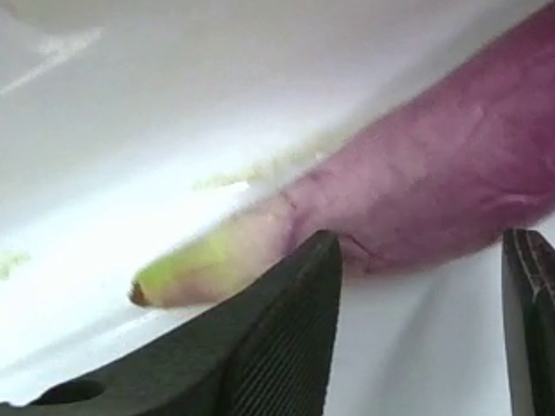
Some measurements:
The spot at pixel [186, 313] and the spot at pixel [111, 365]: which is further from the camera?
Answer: spot at pixel [186, 313]
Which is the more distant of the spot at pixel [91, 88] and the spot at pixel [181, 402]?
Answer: spot at pixel [91, 88]
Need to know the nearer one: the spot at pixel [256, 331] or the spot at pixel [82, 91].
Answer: spot at pixel [256, 331]
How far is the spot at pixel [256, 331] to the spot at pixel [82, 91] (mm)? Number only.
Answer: 101
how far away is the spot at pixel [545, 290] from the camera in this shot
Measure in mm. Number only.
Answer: 104
